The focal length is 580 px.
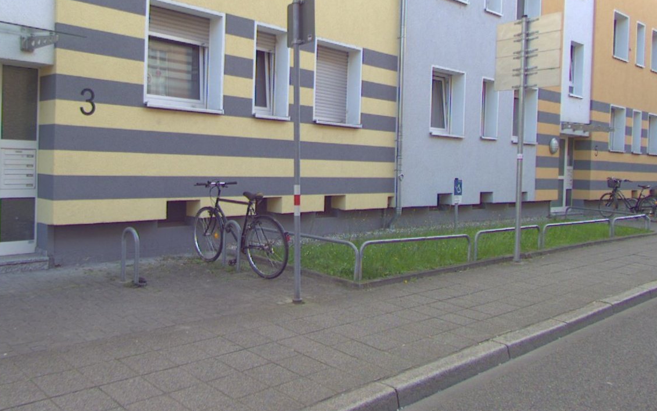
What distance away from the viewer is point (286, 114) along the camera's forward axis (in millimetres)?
8786

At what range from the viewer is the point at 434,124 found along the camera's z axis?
41.9ft

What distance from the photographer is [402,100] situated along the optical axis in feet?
36.2

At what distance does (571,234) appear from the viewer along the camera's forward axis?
1165 cm

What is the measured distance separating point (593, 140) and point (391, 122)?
30.8ft

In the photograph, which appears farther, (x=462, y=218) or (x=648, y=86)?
(x=648, y=86)

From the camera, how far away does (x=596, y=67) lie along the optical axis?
1776 centimetres

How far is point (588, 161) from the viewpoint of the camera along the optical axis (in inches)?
712

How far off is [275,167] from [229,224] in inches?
78.5

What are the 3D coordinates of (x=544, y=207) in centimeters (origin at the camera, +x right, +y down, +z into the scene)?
(553, 2, 1623)

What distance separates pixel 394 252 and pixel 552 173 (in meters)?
9.96

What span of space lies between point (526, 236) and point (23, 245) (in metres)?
8.09

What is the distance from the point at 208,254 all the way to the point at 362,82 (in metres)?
4.63

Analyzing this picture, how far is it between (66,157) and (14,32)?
143cm

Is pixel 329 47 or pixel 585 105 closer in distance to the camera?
pixel 329 47

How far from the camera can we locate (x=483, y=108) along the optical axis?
13381mm

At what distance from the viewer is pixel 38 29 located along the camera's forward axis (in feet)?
19.2

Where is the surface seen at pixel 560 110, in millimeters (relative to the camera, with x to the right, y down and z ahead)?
(6009, -2456, 16254)

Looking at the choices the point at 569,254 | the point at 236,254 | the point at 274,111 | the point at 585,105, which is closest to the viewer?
the point at 236,254

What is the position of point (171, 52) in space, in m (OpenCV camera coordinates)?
(-2.20, -2.07, 7.79)

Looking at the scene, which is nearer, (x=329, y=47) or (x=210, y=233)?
(x=210, y=233)

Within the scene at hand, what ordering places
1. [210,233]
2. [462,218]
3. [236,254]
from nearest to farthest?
[236,254] → [210,233] → [462,218]

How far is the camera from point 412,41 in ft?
37.4
